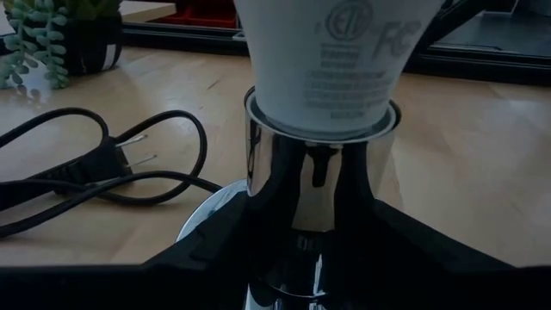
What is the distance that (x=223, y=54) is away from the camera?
392mm

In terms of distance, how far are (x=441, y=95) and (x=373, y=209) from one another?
27.2cm

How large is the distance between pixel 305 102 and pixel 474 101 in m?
0.30

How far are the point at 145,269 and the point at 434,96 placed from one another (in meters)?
0.32

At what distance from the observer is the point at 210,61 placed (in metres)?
0.37

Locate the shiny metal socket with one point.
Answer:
[314,198]

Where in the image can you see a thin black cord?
[113, 164]

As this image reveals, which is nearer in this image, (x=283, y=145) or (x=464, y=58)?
(x=283, y=145)

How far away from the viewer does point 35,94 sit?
0.27 metres

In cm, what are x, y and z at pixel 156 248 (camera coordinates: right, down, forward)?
(-5.8, 4.3, 13.1)

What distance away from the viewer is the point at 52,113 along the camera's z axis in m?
0.23

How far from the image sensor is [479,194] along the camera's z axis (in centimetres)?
16.7

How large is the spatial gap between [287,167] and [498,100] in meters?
0.32

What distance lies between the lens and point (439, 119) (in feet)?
0.81

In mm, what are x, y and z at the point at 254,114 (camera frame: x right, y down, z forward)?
(-6, -11, 73)

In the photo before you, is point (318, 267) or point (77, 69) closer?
point (318, 267)

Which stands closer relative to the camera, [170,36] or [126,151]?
[126,151]

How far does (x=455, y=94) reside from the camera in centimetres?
29.7

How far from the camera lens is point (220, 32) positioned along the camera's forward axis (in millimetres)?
419
